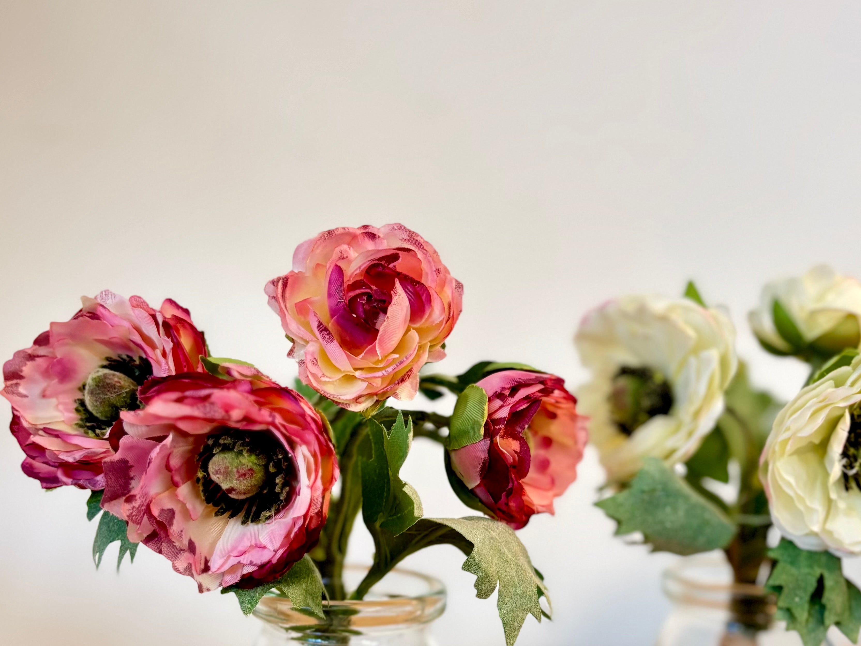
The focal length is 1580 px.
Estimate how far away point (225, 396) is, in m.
0.40
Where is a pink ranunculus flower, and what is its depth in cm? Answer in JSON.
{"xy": [223, 475], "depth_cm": 41.4}
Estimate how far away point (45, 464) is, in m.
0.44
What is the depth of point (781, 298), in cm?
52.7
